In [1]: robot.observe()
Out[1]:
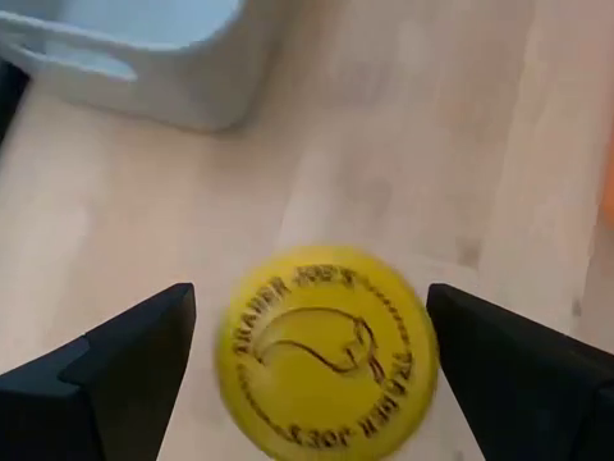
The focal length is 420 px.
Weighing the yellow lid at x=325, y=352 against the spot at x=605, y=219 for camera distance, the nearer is the yellow lid at x=325, y=352.
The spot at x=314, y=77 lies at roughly 0.219 m from the camera.
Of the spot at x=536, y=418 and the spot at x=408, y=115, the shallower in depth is the spot at x=536, y=418.
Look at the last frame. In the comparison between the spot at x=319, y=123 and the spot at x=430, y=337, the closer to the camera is the spot at x=430, y=337.
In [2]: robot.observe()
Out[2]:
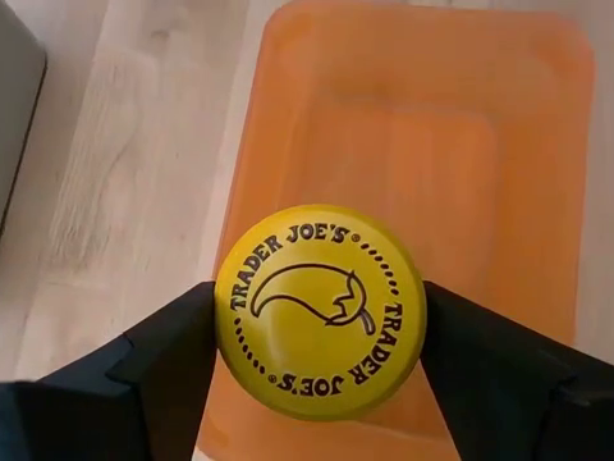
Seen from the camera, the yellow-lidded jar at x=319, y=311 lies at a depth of 0.090 m.
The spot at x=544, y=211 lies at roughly 0.218 m from the camera.
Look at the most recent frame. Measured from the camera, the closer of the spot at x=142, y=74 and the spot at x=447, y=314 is the spot at x=447, y=314.
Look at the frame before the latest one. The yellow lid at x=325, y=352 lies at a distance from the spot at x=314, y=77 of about 0.168 m.
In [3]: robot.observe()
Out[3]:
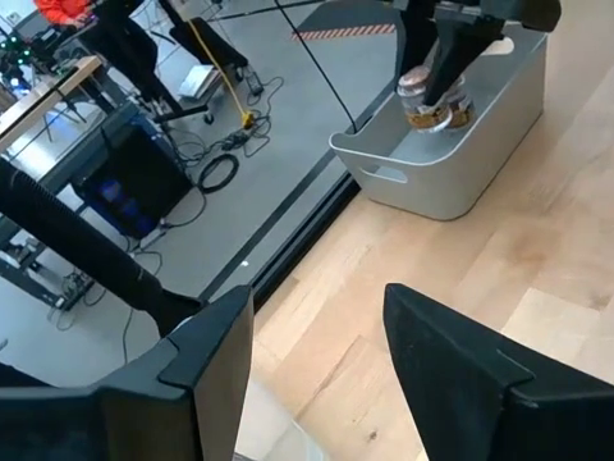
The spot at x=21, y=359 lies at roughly 2.180 m from the camera.
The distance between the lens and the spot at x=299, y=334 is 0.392 m.
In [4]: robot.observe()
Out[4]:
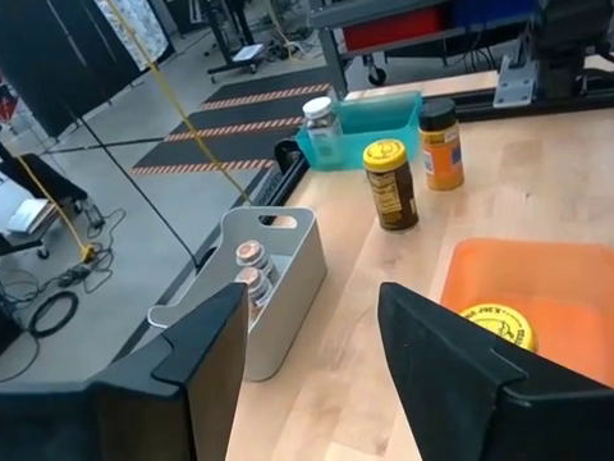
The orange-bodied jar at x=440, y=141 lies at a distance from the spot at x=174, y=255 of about 1.881 m.
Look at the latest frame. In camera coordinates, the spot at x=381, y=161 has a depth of 0.474 m.
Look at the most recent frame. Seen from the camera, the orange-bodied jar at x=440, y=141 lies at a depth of 0.526 m.
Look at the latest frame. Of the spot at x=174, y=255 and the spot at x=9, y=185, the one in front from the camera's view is the spot at x=174, y=255.
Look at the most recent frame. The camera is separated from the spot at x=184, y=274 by 2.005 m.
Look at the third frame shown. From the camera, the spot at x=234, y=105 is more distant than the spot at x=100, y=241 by 1.594 m.
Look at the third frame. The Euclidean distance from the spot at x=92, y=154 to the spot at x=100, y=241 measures 1.013 m.
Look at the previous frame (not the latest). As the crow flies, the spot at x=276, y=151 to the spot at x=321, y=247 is 1.892 m.
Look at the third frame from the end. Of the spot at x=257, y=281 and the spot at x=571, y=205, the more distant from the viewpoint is the spot at x=571, y=205.
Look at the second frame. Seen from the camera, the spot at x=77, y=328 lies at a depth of 0.219 m.
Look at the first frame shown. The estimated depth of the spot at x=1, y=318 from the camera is 0.194 m.
